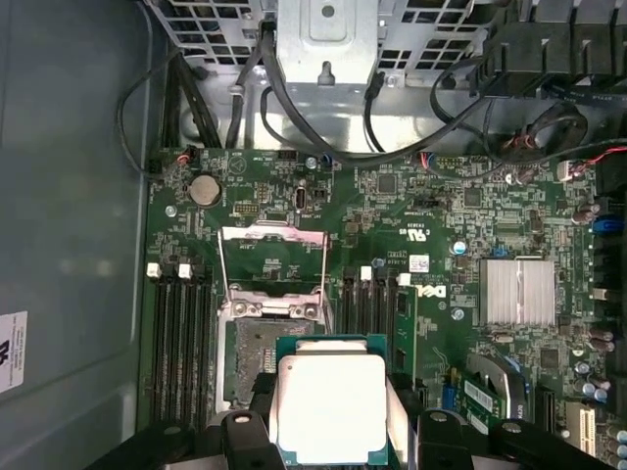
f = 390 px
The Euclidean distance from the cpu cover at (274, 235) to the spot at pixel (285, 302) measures 45 millimetres.
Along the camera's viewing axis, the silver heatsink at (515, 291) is 246 millimetres out.
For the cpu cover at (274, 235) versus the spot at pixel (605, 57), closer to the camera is the spot at pixel (605, 57).
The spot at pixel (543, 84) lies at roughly 203 millimetres from the camera.
